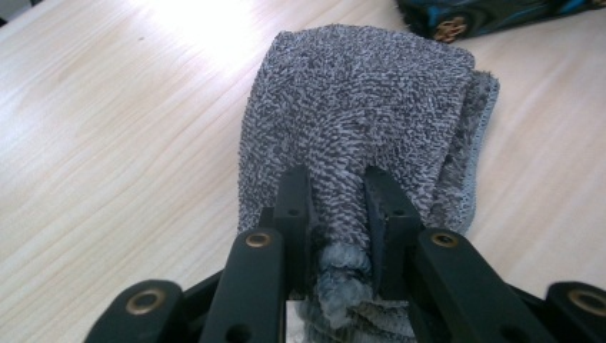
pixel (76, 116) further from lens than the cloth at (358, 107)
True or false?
True
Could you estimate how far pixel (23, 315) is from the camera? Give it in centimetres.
16.0 centimetres or so.
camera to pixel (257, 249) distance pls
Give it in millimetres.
Roughly 67 millimetres.
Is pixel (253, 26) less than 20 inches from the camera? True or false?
True
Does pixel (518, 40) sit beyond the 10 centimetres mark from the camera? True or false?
True
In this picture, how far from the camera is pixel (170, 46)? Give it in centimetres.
23.0 centimetres, roughly.
